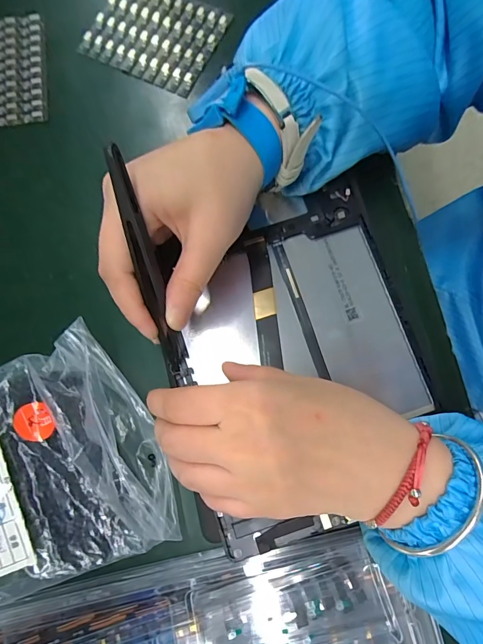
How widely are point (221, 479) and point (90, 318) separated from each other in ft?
0.529

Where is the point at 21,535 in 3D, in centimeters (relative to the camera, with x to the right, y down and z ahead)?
(-12.9, 12.9, 20.8)

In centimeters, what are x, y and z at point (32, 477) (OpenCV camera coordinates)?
(-12.7, 10.0, 22.4)

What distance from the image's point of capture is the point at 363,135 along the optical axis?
9.62 inches

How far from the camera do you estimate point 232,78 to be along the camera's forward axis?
0.217 m

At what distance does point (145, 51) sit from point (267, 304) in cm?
24.1

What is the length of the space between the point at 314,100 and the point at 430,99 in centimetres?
8.6

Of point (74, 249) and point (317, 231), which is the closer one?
point (317, 231)

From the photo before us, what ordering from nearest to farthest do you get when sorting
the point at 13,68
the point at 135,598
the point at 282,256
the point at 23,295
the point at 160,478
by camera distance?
1. the point at 135,598
2. the point at 160,478
3. the point at 282,256
4. the point at 23,295
5. the point at 13,68

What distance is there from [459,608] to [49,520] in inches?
8.99

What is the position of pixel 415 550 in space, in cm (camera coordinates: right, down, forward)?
(8.0, 10.5, 14.1)

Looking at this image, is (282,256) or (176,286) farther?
(282,256)

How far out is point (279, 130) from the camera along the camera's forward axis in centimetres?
22.5

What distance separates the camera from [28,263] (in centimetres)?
29.7

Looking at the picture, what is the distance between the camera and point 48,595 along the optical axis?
0.646ft

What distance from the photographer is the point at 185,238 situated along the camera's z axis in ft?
0.674

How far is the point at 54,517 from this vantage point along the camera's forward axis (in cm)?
21.6

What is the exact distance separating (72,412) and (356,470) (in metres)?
0.172

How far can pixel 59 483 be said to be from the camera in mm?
223

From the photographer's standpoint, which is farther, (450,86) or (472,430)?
(450,86)

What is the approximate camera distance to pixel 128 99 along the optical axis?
13.45 inches

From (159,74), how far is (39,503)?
329 mm

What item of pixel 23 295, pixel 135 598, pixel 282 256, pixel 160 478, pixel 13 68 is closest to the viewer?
pixel 135 598
